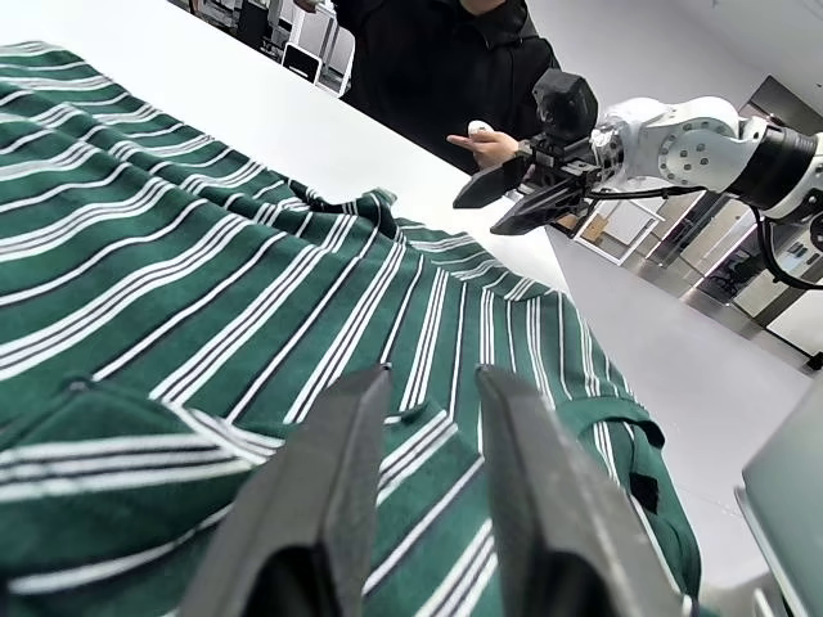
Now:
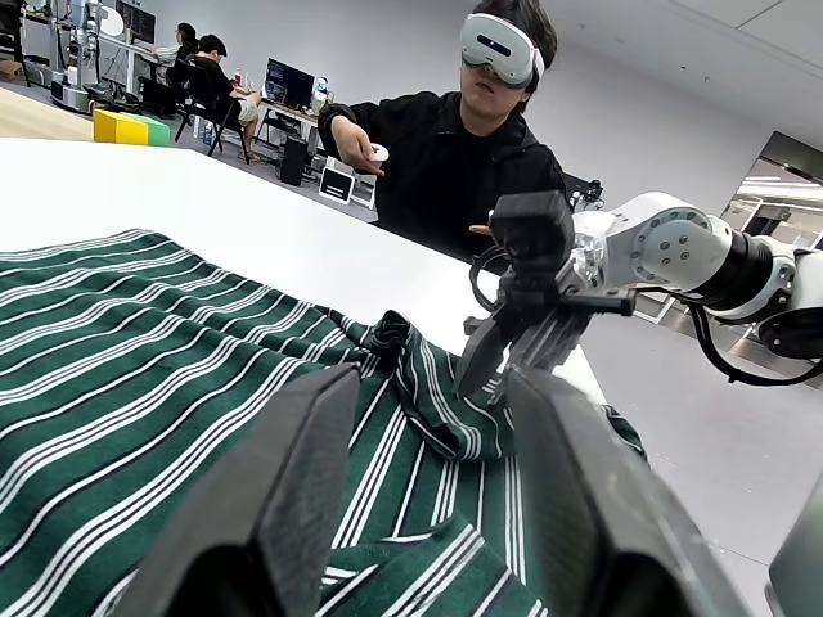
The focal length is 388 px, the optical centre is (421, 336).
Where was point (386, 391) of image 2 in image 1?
[354, 270]
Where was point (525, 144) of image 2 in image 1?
[523, 34]
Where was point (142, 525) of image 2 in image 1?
[30, 374]
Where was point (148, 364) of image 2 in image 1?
[47, 194]
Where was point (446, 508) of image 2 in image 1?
[419, 389]
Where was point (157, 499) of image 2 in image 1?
[56, 348]
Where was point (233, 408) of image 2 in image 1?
[161, 260]
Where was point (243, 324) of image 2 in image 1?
[177, 170]
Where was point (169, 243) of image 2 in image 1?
[83, 65]
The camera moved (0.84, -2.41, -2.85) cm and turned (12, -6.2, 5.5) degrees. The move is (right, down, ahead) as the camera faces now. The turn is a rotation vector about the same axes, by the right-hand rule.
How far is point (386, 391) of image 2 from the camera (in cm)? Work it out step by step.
Same point in image 1: (354, 270)
Lens distortion: small
With the camera's turn undone = (354, 270) rotated by (-12, 6.2, -5.5) degrees = (395, 357)
Shift in y = 357 - 391 = -34 px
Pixels from centre = 357 - 336 = 21 px
Depth = (focal length * move down - pixels from centre * move ahead) / shift = (388 * (-2.41) - 21 * (-2.85)) / (-34) = (-935.08 - (-59.85)) / (-34) = -875.23 / (-34) = 25.7 cm
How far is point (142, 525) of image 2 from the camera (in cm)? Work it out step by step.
Same point in image 1: (30, 374)
Lens distortion: small
With the camera's turn undone = (30, 374) rotated by (-12, 6.2, -5.5) degrees = (99, 486)
Shift in x = 99 - 142 = -43 px
Pixels from centre = 99 - 421 = -322 px
Depth = (focal length * move right - pixels from centre * move ahead) / shift = (388 * 0.84 - (-322) * (-2.85)) / (-43) = (325.92 - 917.7) / (-43) = -591.78 / (-43) = 13.8 cm
